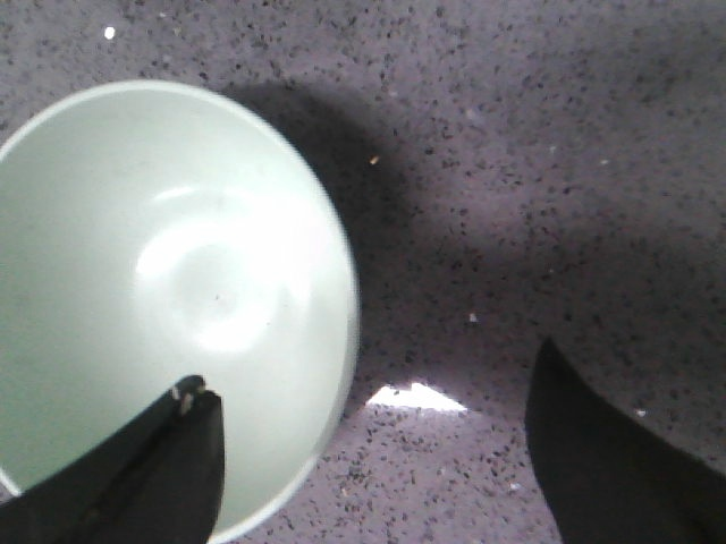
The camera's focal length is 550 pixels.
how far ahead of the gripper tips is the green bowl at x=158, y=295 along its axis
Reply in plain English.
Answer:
The fingertips would come level with the green bowl at x=158, y=295 after a forward move of 3.9 inches.
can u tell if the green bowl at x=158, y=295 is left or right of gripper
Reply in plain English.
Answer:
Compared with the jaws, the green bowl at x=158, y=295 is off to the left.
